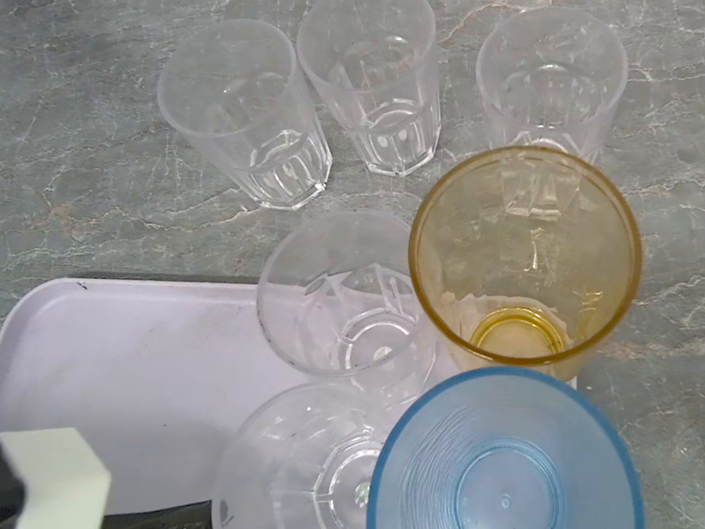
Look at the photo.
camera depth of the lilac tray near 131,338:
0.373 m
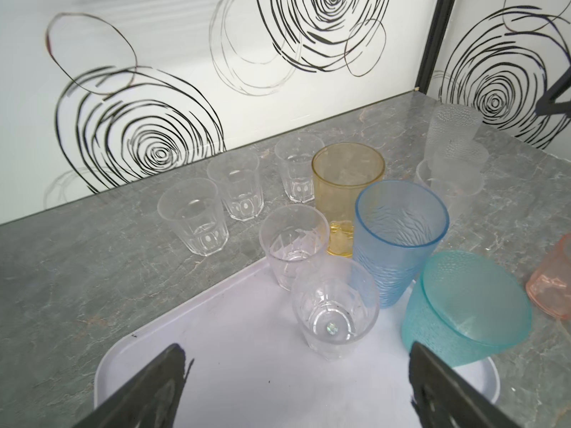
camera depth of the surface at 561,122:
0.470 m
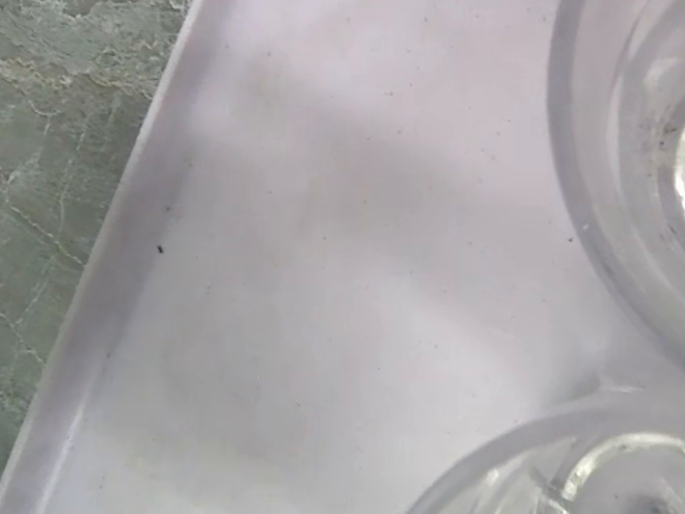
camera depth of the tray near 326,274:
0.201 m
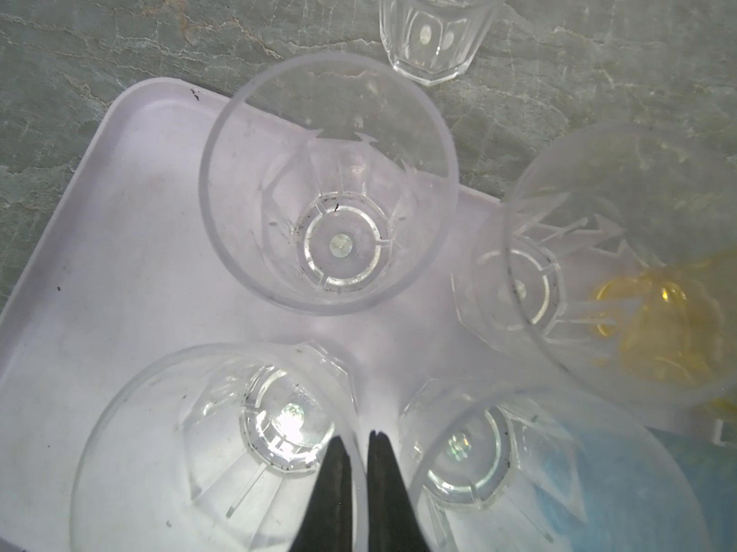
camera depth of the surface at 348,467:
0.079 m
